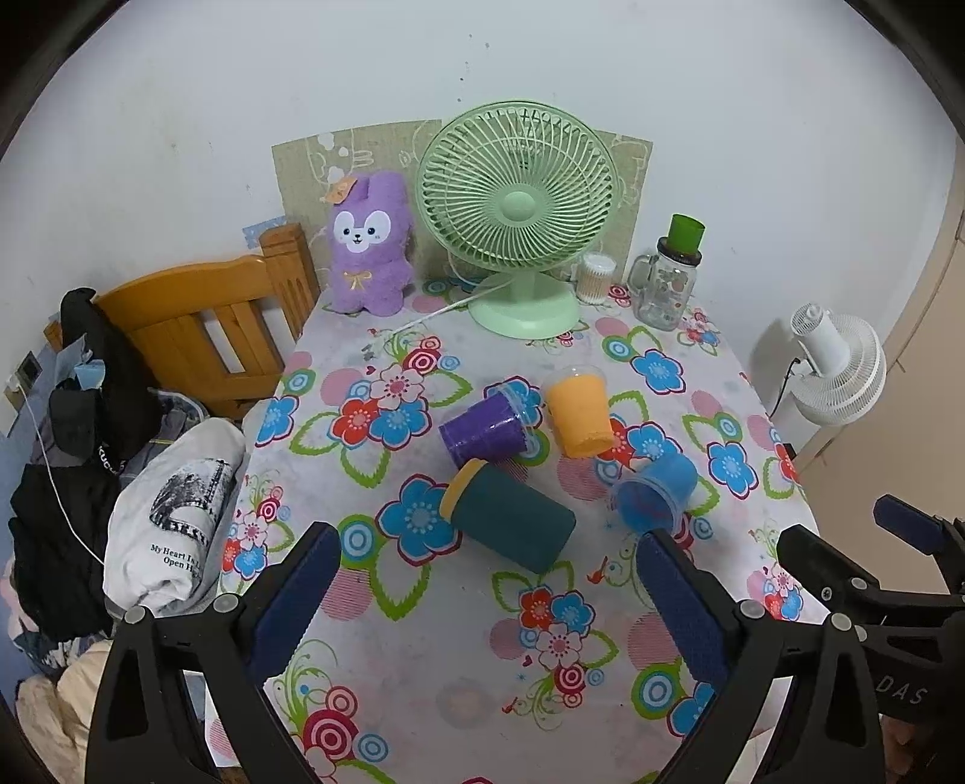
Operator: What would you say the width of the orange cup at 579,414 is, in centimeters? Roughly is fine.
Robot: I'd put it at 6 cm.
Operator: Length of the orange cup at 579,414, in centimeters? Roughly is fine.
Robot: I'd say 9 cm.
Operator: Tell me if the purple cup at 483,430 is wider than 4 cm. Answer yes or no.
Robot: yes
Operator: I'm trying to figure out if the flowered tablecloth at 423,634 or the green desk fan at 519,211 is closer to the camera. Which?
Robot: That would be the flowered tablecloth.
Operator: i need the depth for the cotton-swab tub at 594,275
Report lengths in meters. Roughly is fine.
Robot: The cotton-swab tub at 594,275 sits about 0.55 m away.
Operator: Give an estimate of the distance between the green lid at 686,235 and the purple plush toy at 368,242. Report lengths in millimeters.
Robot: About 461 mm, straight-line.
